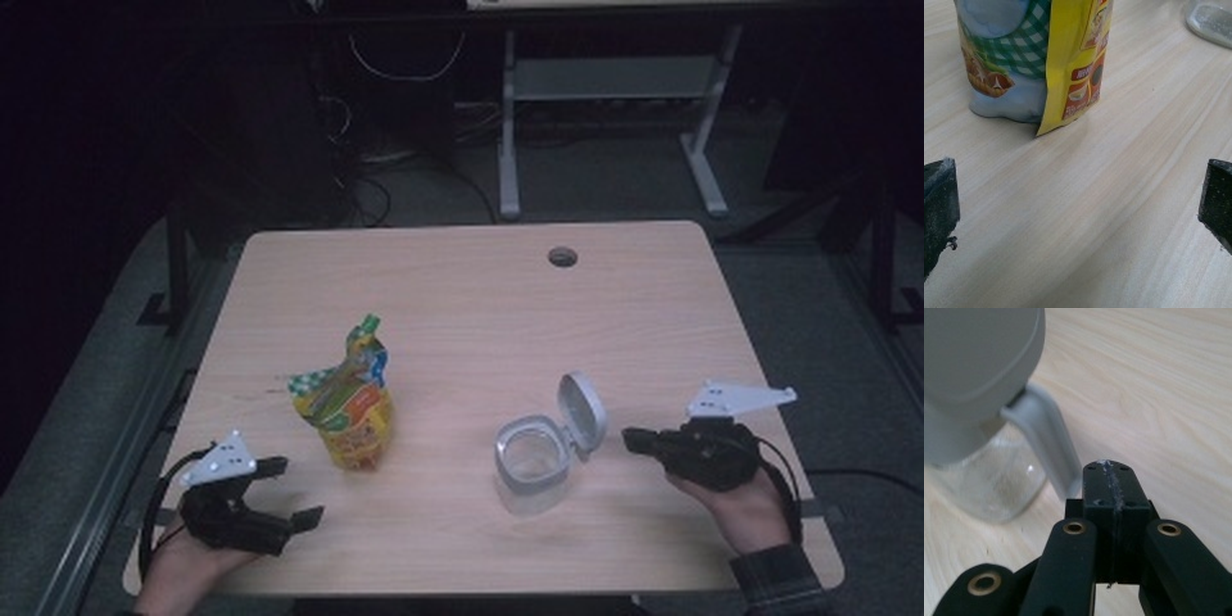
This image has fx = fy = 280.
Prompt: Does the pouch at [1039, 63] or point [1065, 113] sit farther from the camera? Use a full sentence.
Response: Between point [1065, 113] and the pouch at [1039, 63], the one that lies farther from the camera is point [1065, 113].

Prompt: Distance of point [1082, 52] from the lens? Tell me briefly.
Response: Point [1082, 52] has a depth from the camera of 11.7 cm.

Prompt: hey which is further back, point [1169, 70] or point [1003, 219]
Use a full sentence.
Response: Measured from the camera, the farther of point [1169, 70] and point [1003, 219] is point [1169, 70].

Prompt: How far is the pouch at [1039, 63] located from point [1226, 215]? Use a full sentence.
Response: The estimated distance from point [1226, 215] to the pouch at [1039, 63] is 8.7 cm.

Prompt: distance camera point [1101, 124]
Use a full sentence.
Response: The estimated depth of point [1101, 124] from the camera is 17.7 cm.

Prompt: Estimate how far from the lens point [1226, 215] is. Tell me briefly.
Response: The distance from the camera to point [1226, 215] is 8.5 cm.

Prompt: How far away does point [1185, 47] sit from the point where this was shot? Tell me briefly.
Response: The depth of point [1185, 47] is 24.7 cm.

